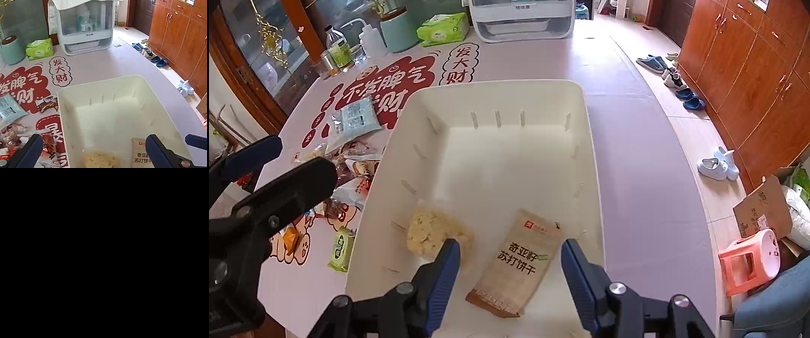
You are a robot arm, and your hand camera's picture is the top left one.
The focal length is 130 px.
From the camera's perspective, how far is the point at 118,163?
0.802ft

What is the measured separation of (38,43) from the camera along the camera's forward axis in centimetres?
55.1

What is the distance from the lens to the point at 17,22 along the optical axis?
0.53 meters

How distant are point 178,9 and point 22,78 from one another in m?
1.91

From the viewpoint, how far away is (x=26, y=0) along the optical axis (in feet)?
1.57

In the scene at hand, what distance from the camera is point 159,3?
161.0 centimetres

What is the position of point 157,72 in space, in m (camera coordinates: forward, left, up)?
(0.535, -0.233, 0.055)

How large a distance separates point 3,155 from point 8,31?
62.4 centimetres

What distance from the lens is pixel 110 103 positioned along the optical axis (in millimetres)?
395

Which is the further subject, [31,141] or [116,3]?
[116,3]

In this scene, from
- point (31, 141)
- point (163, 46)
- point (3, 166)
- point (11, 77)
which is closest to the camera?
point (3, 166)

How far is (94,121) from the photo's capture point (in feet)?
1.14

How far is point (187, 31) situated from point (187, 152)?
5.601 feet

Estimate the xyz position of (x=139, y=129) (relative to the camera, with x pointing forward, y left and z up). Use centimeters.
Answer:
(33.5, -10.2, -12.3)

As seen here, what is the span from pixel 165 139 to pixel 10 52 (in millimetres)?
704

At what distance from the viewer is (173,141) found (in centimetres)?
25.3

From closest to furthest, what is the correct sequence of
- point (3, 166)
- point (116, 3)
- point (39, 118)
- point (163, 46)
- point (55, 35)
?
point (3, 166) → point (39, 118) → point (55, 35) → point (163, 46) → point (116, 3)

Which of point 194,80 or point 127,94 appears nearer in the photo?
point 127,94

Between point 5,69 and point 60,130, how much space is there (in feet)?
1.56

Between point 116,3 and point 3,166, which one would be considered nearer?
point 3,166

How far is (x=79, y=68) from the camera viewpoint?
52.5 centimetres

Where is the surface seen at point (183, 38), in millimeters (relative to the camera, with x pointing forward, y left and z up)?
(1466, -1084, 642)

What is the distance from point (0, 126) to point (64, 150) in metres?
0.20
